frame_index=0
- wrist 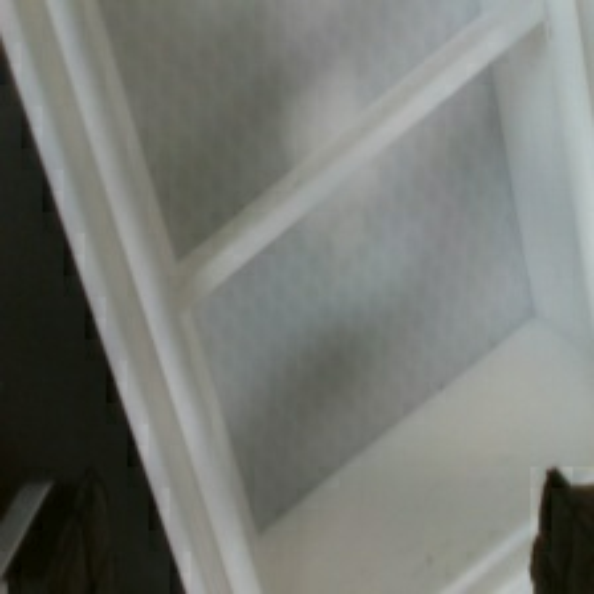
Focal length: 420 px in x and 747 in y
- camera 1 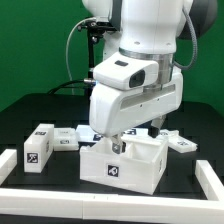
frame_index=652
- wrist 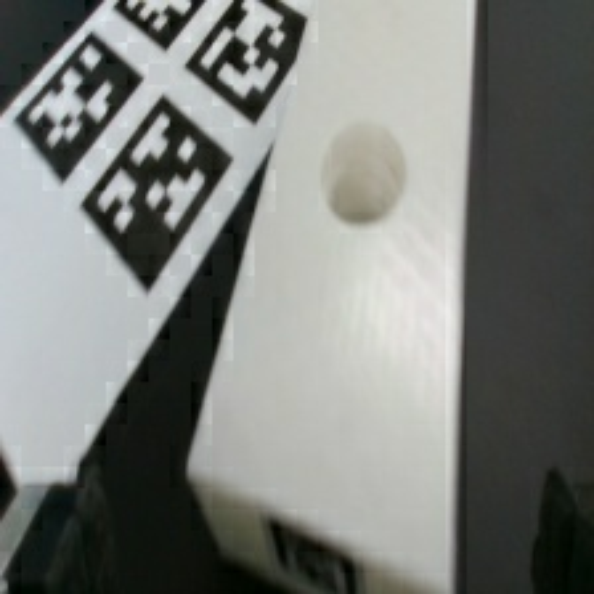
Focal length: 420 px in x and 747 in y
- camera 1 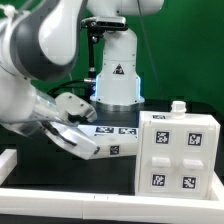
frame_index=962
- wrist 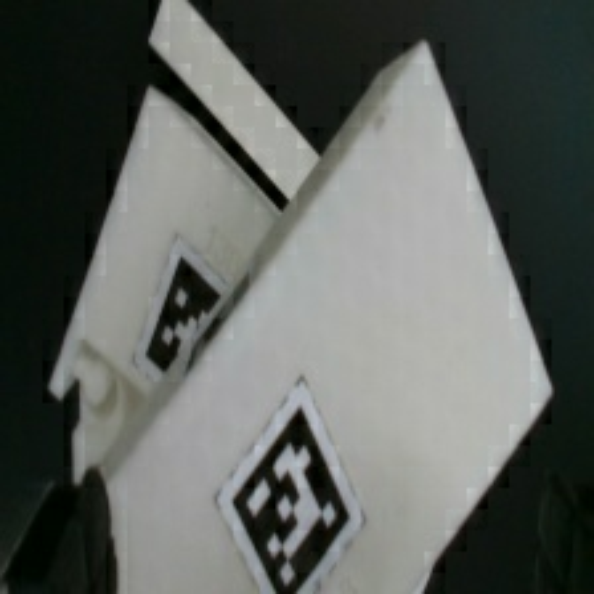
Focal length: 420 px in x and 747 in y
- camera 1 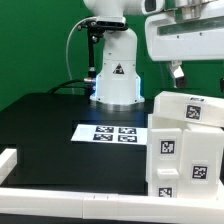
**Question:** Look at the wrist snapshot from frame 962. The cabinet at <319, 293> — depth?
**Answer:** approx. 9.5 cm

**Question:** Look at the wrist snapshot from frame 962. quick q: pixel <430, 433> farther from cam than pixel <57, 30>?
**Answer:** no

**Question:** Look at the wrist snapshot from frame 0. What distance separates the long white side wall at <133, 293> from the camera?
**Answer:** approx. 9.2 cm

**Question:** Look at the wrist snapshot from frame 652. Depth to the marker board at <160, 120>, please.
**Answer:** approx. 19.5 cm

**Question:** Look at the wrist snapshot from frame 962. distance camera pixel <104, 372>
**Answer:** approx. 12.6 cm

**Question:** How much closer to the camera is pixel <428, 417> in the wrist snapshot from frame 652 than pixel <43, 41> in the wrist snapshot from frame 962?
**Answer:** 14.1 cm

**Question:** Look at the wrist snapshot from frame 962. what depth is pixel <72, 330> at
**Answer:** approx. 12.1 cm

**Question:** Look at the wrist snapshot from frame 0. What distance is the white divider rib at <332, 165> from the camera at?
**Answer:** approx. 10.6 cm

